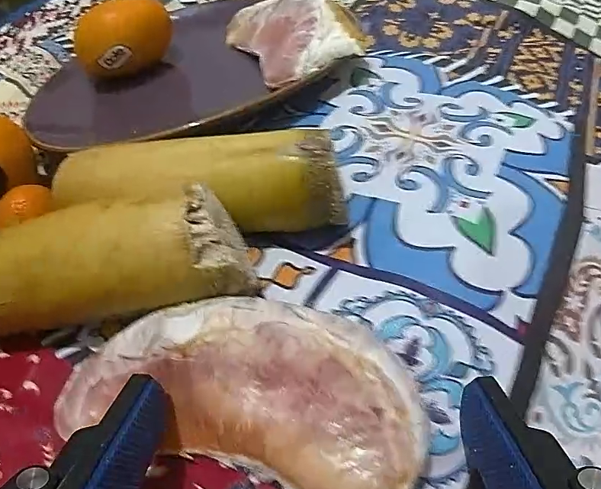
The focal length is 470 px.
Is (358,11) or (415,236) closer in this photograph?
(415,236)

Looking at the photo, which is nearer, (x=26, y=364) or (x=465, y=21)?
(x=26, y=364)

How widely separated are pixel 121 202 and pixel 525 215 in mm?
134

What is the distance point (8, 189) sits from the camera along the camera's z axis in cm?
17.5

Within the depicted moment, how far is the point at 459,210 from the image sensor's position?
0.155 meters

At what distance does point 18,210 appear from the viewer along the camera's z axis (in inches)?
6.32

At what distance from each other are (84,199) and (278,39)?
0.132m

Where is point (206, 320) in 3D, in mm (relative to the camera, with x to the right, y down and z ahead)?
(-25, 20, 121)

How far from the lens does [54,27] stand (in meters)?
0.347

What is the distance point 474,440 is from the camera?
96 millimetres

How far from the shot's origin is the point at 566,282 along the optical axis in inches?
5.47

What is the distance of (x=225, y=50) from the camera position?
272 mm

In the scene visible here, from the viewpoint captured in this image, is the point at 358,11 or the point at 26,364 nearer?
the point at 26,364

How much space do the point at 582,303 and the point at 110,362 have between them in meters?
0.147

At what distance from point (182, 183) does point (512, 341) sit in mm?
112

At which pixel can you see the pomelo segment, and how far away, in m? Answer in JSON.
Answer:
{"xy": [264, 394], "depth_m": 0.109}

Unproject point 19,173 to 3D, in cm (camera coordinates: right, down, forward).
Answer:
(-12.4, -3.3, 18.0)

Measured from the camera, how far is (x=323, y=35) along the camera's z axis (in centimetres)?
20.5
